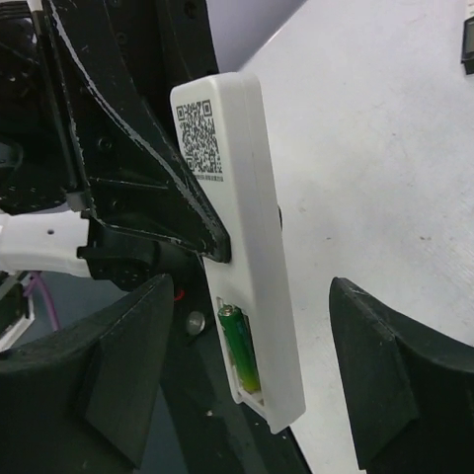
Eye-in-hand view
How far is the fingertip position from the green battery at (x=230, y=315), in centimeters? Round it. 2 centimeters
